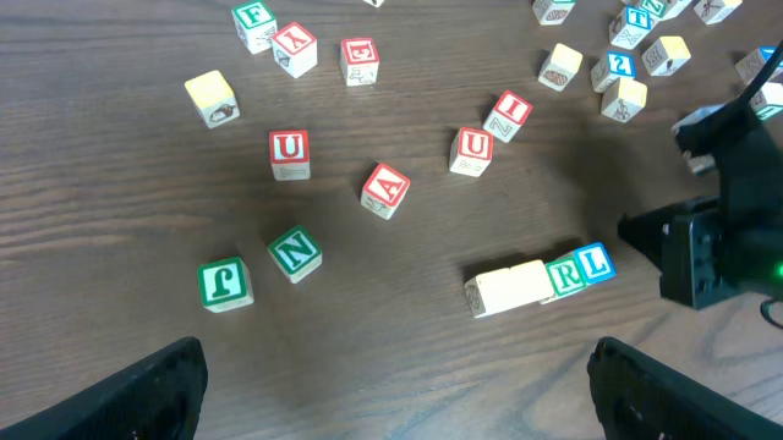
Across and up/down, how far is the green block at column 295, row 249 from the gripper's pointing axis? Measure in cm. Left: 7.1 centimeters and down: 7.4 centimeters.
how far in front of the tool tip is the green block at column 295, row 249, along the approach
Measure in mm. Around 180 millimeters.
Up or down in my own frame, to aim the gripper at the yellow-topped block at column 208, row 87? Up.
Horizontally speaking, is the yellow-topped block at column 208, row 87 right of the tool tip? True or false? False.
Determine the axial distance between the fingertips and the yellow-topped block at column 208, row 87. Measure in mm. Around 268 millimeters.
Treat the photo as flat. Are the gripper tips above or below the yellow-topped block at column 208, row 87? Below.
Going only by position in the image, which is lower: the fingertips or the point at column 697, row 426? The point at column 697, row 426.
